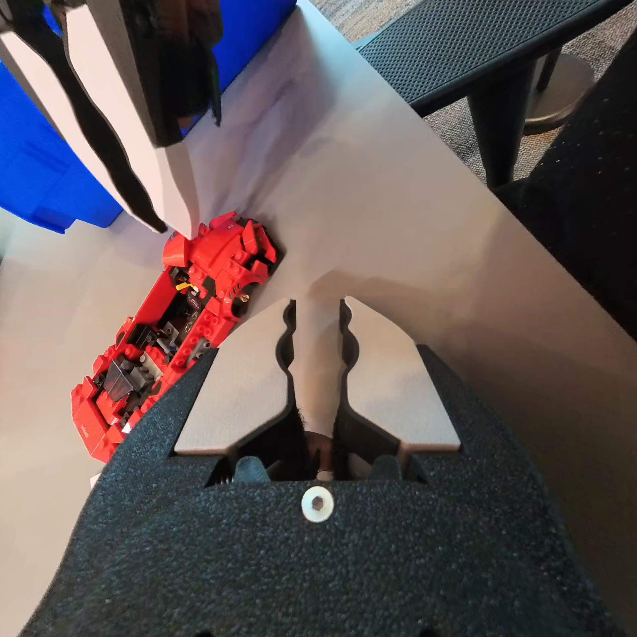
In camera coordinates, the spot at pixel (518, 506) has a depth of 5.2 centimeters.
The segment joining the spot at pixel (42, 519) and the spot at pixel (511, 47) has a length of 49.3 centimeters.
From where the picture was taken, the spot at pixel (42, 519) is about 21.5 centimeters away.
